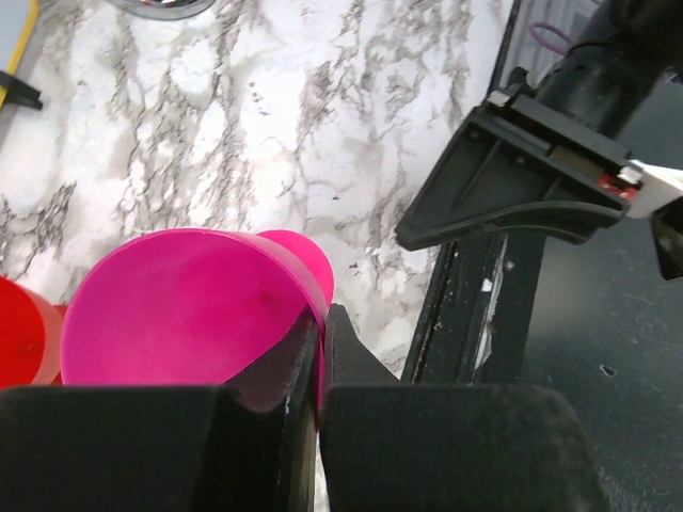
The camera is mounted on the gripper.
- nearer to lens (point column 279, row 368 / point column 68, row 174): Point column 279, row 368.
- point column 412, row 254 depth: 488 mm.
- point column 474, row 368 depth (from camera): 486 mm.
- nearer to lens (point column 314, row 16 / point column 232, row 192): Point column 232, row 192.
